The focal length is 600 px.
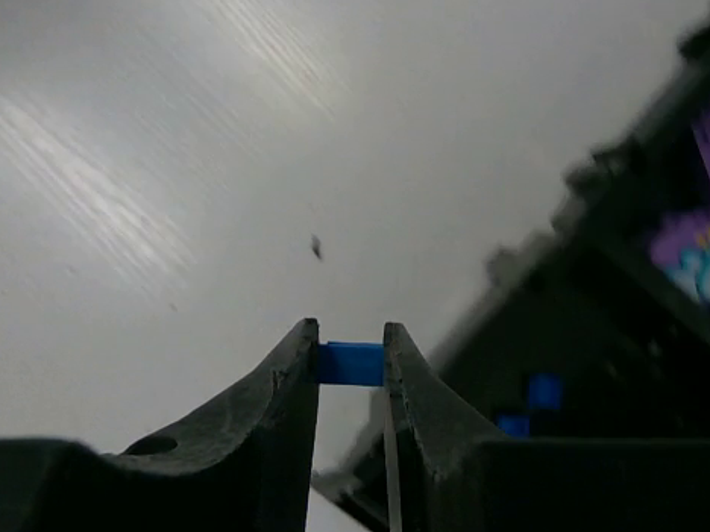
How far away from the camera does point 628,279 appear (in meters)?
0.231

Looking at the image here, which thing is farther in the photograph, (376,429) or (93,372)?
(93,372)

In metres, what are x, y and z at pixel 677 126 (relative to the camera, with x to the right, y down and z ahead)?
(0.127, -0.055, 0.230)

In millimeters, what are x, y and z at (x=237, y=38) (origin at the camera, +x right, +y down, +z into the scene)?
(-60, -116, 305)

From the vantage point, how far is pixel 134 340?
32.0cm

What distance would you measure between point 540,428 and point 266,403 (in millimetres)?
260

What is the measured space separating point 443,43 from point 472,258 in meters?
0.112

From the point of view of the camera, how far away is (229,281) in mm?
316

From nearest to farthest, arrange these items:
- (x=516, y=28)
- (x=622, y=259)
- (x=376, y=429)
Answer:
(x=376, y=429) < (x=622, y=259) < (x=516, y=28)

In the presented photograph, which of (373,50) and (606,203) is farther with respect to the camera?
(373,50)

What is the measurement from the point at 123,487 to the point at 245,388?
0.221 ft

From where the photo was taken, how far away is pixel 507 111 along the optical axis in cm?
30.6

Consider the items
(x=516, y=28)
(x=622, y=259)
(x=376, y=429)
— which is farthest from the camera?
(x=516, y=28)

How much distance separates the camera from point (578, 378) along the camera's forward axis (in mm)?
314

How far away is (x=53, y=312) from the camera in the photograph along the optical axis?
31.9 cm

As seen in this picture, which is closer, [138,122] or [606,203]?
[606,203]

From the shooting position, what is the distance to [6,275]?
0.318 metres

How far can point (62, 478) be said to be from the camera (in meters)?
0.033

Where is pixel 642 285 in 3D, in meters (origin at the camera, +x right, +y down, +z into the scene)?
(0.112, 0.008, 0.228)

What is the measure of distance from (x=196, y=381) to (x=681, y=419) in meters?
0.251

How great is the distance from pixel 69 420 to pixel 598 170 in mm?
303

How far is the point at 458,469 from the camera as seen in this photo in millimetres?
33

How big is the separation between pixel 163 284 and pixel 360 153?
12.4 centimetres
